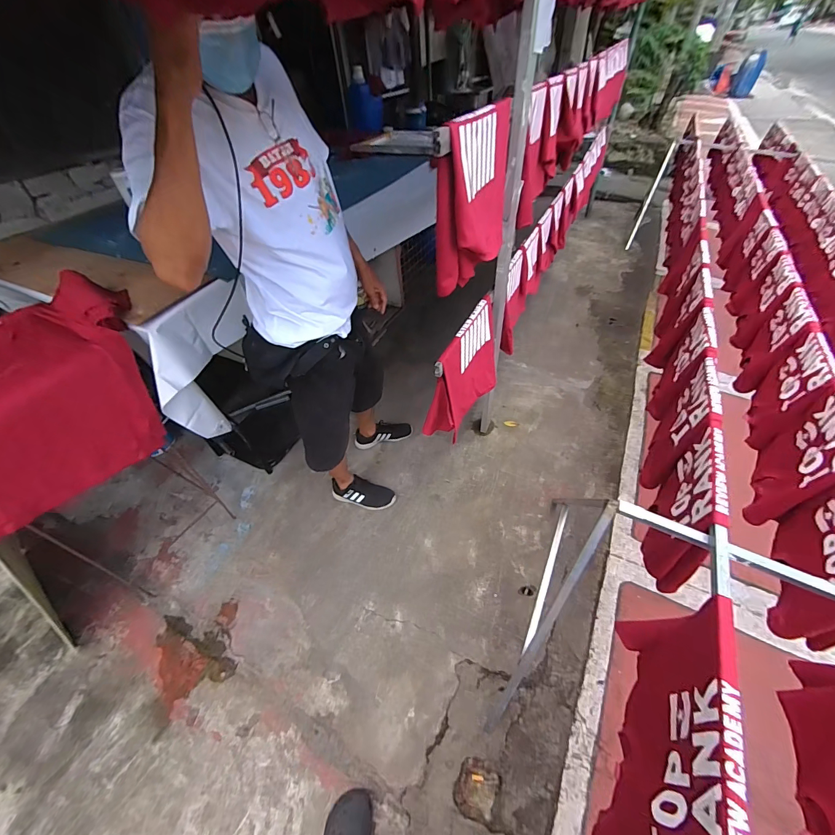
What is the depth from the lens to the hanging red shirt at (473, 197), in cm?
90.5
